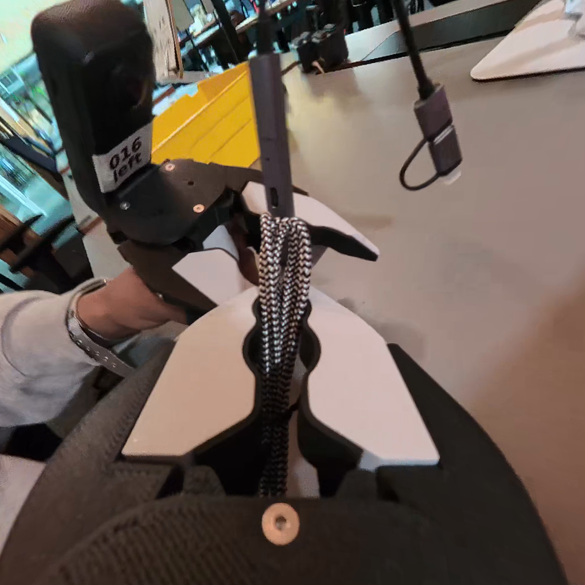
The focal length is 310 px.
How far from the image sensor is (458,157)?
0.607 ft

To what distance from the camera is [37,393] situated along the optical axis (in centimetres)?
27.2

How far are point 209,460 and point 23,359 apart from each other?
277 millimetres

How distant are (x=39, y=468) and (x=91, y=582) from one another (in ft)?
0.998

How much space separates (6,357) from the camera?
0.251 m

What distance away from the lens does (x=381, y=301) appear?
22.1cm

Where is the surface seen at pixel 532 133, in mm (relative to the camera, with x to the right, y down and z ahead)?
(194, -128, 267)

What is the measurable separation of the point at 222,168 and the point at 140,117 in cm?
5.9

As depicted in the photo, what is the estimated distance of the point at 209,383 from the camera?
0.259 ft

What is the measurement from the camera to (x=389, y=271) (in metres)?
0.235

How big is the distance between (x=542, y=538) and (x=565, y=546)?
0.318 feet

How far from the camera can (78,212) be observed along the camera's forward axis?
2.630ft

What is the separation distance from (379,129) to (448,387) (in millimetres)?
335

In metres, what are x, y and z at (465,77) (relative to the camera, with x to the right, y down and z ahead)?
(0.197, -0.246, 0.379)

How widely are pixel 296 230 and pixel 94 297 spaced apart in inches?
7.91

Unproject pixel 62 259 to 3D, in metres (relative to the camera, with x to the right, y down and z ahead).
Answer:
(-0.827, -0.118, 1.102)

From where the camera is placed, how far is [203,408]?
0.237 ft

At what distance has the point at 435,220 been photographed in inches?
9.82
